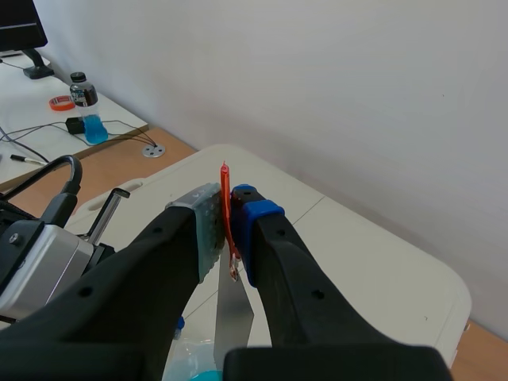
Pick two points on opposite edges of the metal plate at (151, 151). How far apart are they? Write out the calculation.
Actual size ≈ 7.4 cm
Edges: (142, 151), (164, 151)
Size in the image = 164 − 142 = 22 px
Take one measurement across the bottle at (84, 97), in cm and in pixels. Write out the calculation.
Actual size ≈ 22.5 cm
Edges: (76, 72), (100, 142)
Size in the image = √((100 − 76)² + (142 − 72)²) = 74 px
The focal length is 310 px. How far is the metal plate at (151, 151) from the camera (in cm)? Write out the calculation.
Distance = focal length × actual size / size in the image = 310 × 7.4 / 22 = 104.3 cm
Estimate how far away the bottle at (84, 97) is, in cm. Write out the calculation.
Distance = focal length × actual size / size in the image = 310 × 22.5 / 74 = 94.3 cm
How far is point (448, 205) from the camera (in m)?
0.593
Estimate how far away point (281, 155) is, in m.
0.816
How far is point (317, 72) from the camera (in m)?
0.634
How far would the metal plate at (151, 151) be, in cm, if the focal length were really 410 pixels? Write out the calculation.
Distance = focal length × actual size / size in the image = 410 × 7.4 / 22 = 137.9 cm
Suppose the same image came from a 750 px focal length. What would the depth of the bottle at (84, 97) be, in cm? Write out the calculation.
Distance = focal length × actual size / size in the image = 750 × 22.5 / 74 = 228.0 cm
